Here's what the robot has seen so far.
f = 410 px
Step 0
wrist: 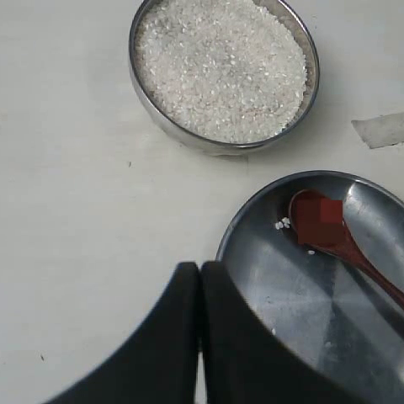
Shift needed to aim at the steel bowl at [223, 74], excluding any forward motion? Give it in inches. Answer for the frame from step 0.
right by 0.7, up by 1.6
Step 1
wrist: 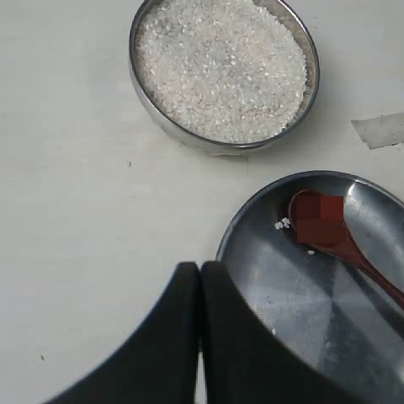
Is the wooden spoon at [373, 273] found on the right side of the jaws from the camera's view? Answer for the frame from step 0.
Yes
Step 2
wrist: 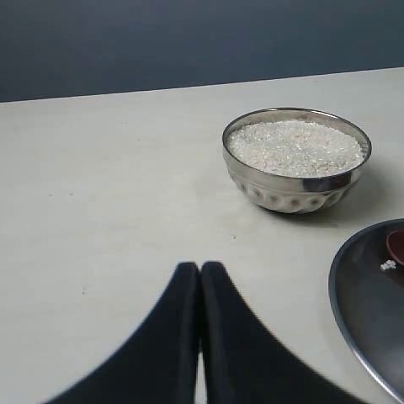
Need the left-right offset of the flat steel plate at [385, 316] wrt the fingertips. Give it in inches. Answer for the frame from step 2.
right by 5.5
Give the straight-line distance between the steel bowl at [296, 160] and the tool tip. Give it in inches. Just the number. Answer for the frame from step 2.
10.8
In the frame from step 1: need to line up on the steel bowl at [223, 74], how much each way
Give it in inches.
right by 0.7, up by 1.6
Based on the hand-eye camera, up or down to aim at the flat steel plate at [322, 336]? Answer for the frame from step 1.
down
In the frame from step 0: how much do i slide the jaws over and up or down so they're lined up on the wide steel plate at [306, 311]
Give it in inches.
right by 3.3, down by 5.1
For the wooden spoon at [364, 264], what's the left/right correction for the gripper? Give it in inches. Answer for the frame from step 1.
right by 5.1
